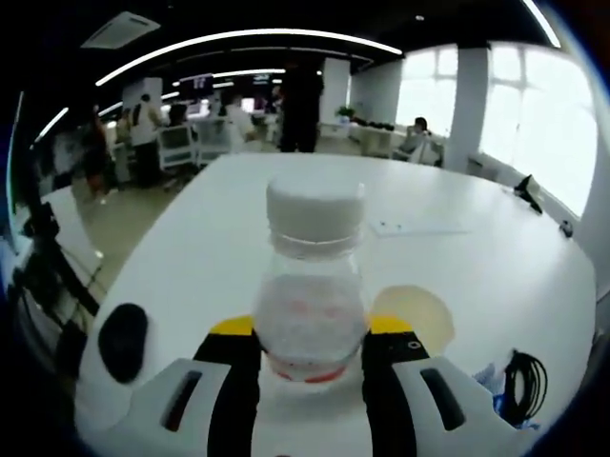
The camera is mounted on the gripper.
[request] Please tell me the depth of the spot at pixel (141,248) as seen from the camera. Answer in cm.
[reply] 28.0 centimetres
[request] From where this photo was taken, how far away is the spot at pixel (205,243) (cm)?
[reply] 31.3 centimetres
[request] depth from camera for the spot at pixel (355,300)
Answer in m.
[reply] 0.081 metres
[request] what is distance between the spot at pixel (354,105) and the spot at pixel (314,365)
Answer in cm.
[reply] 674.7 centimetres
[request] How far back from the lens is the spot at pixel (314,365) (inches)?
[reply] 3.2 inches
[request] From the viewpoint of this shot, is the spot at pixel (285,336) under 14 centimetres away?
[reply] yes
